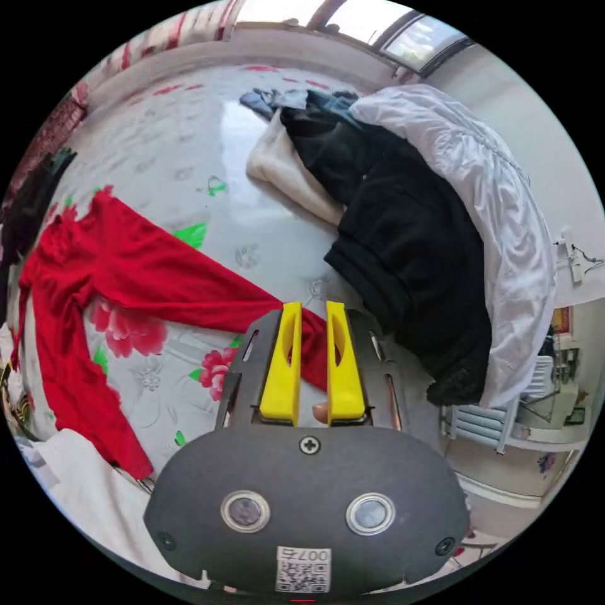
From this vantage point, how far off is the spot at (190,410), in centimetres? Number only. 20.6
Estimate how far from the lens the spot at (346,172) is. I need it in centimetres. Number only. 24.6
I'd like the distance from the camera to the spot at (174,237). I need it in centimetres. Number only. 22.3
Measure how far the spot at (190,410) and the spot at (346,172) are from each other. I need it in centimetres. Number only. 45.5
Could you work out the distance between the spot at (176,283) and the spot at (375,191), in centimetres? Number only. 31.2
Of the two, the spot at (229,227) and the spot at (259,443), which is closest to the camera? spot at (259,443)
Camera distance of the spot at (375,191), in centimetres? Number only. 20.1
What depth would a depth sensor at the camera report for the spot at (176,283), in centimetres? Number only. 22.2
